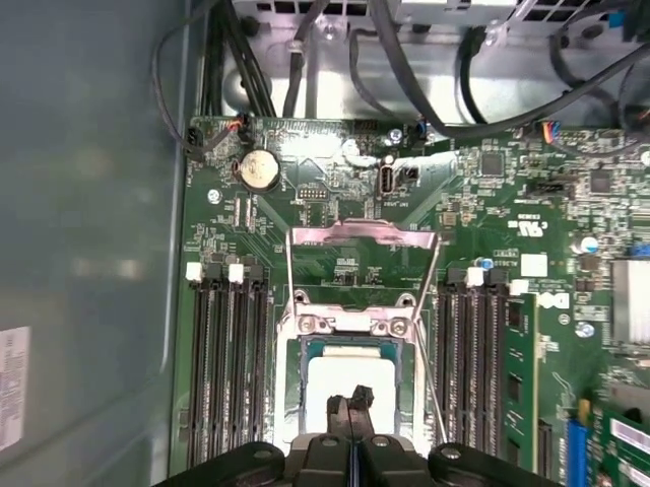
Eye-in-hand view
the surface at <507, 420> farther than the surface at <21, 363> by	91 millimetres.
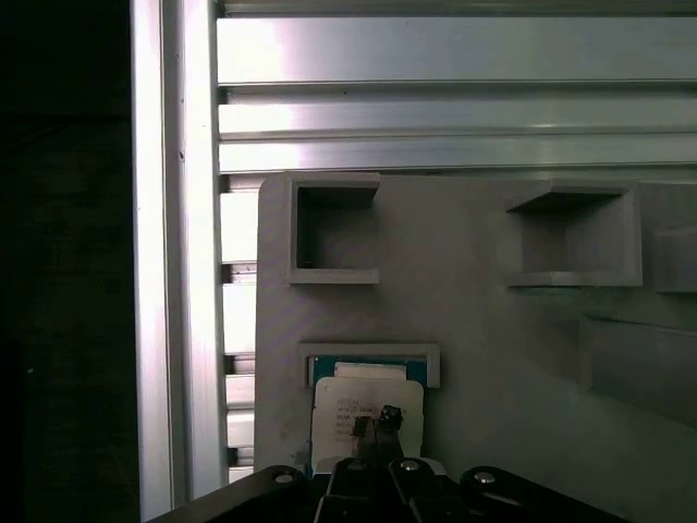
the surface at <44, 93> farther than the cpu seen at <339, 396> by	833 millimetres.
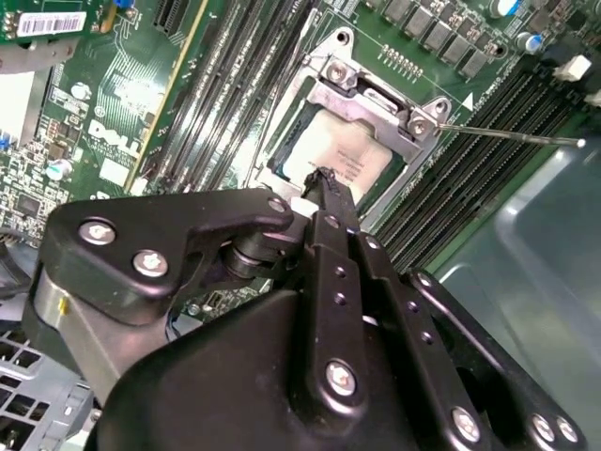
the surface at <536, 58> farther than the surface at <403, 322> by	71 millimetres.
